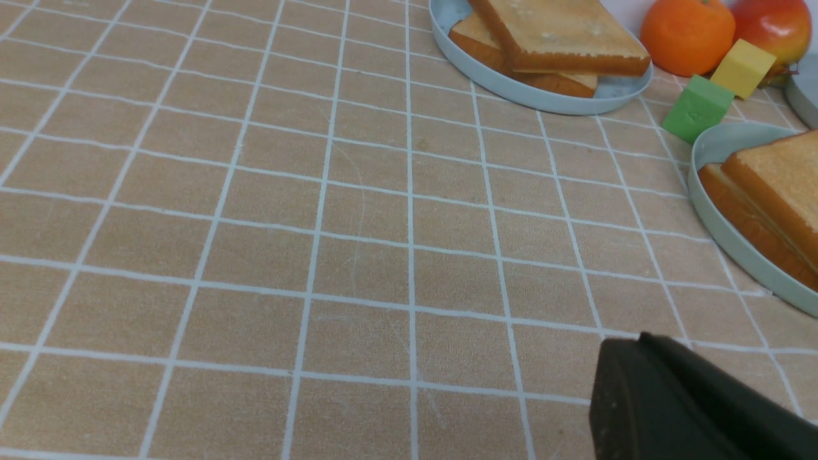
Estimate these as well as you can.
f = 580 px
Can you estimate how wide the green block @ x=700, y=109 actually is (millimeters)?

Roughly 35 millimeters.

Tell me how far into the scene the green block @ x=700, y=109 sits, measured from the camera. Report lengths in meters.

Roughly 0.44 meters.

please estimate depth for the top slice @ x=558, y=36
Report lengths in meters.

Roughly 0.43 meters.

